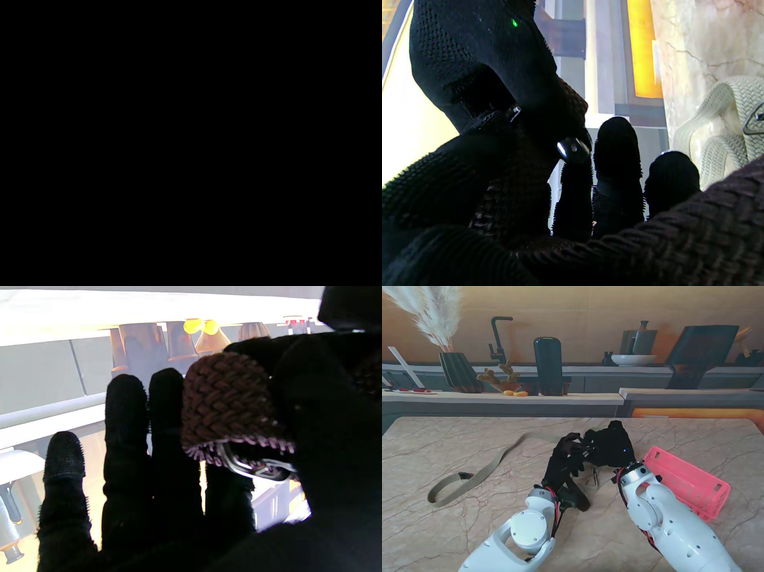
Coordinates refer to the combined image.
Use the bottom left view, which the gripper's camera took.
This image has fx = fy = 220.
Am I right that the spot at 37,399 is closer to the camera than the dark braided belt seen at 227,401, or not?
No.
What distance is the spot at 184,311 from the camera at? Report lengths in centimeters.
42.6 cm or so.
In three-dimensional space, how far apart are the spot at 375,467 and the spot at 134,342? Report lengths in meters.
They're about 0.386 m apart.
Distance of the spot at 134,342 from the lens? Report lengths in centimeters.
I'd estimate 37.2 cm.
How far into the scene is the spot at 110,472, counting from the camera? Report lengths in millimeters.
I'd estimate 94 mm.
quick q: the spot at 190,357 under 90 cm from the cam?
Yes.
